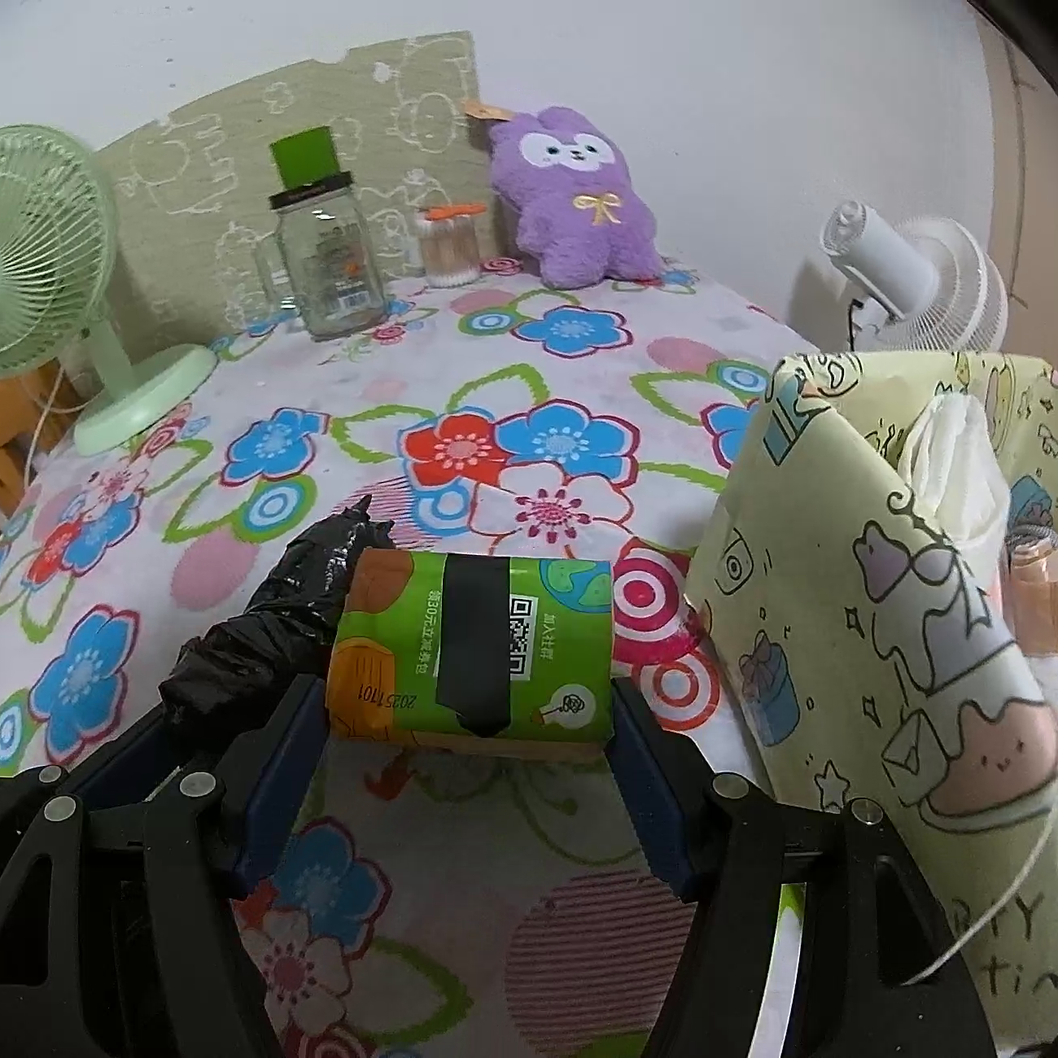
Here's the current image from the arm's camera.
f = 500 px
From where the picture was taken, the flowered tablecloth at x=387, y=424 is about 10.9 inches away.
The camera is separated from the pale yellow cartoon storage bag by 2.6 inches.
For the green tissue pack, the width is 2.6 inches.
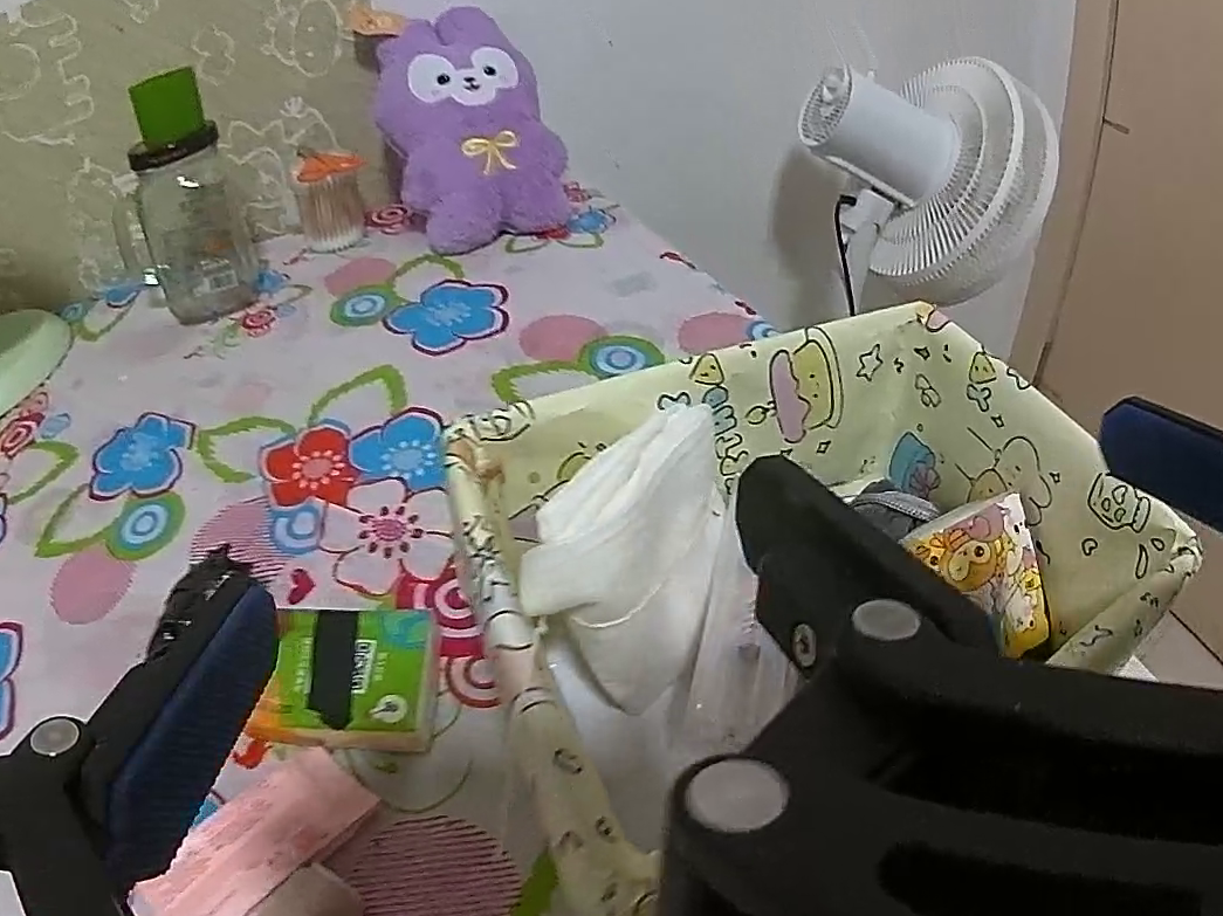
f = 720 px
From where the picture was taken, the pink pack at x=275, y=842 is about 7.4 inches away.
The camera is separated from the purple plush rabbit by 20.8 inches.
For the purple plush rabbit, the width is 5.1 inches.
